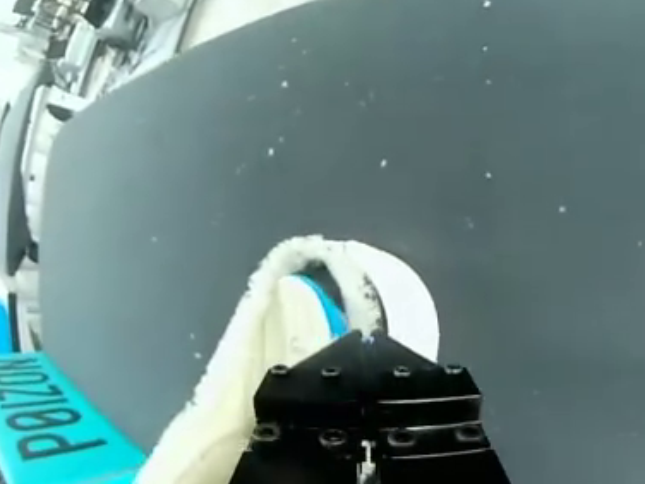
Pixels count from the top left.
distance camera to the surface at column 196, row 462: 0.105m.
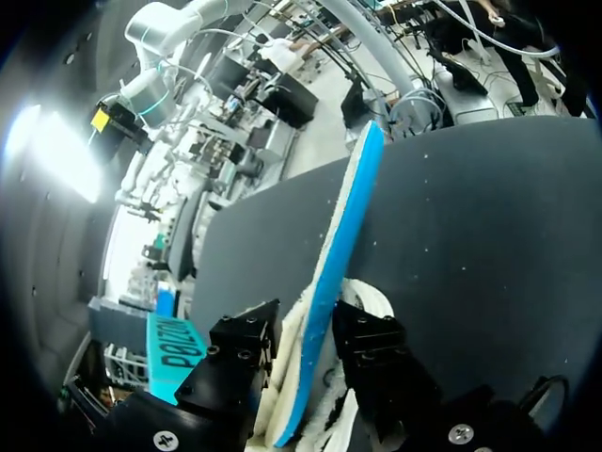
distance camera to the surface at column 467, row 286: 0.106m.
